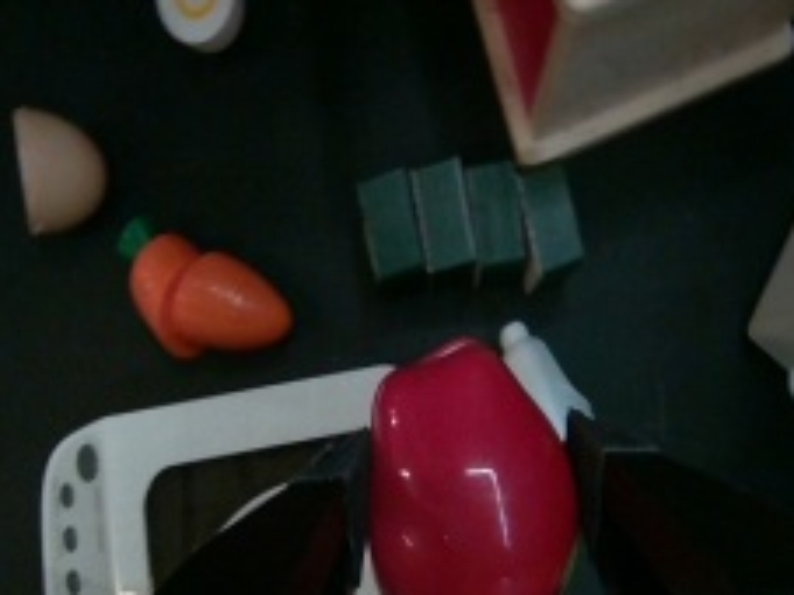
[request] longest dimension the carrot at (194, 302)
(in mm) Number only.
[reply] 70
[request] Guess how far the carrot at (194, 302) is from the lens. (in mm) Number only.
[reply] 248
